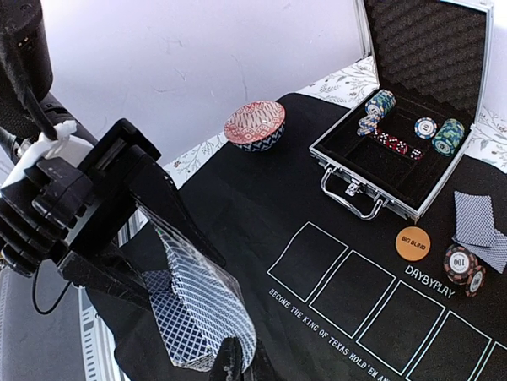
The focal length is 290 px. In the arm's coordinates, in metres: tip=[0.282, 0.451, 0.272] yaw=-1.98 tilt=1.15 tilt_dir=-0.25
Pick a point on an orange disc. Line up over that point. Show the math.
Orange disc: pixel (412, 240)
Spot straight below the gripper: (320, 377)
Error right in the picture: about 0.147 m
Error up in the picture: about 0.146 m
Picture right, in the arm's axes = (cos(yaw), sin(yaw)) = (cos(-1.98), sin(-1.98)) = (-0.398, -0.917)
Picture up, in the arm's axes = (-sin(yaw), cos(yaw)) = (0.917, -0.398)
Move = error right * picture right + error up * picture up = 0.147 * (-0.398, -0.917) + 0.146 * (0.917, -0.398) = (0.075, -0.193) m
New position = tip + move = (0.282, 0.451) + (0.075, -0.193) = (0.357, 0.258) m
Length of the move = sqrt(0.075^2 + (-0.193)^2) = 0.207 m
Already lined up (within 0.02 m)? 0.207 >= 0.02, so no
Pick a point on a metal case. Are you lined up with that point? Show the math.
Metal case: pixel (359, 185)
Spot straight below the gripper: (320, 377)
Error right in the picture: about 0.098 m
Error up in the picture: about 0.237 m
Picture right, in the arm's axes = (cos(yaw), sin(yaw)) = (cos(-1.98), sin(-1.98)) = (-0.398, -0.917)
Picture up, in the arm's axes = (-sin(yaw), cos(yaw)) = (0.917, -0.398)
Move = error right * picture right + error up * picture up = 0.098 * (-0.398, -0.917) + 0.237 * (0.917, -0.398) = (0.178, -0.184) m
New position = tip + move = (0.282, 0.451) + (0.178, -0.184) = (0.460, 0.267) m
Length of the move = sqrt(0.178^2 + (-0.184)^2) = 0.256 m
Lined up (within 0.02 m)? 0.256 >= 0.02, so no
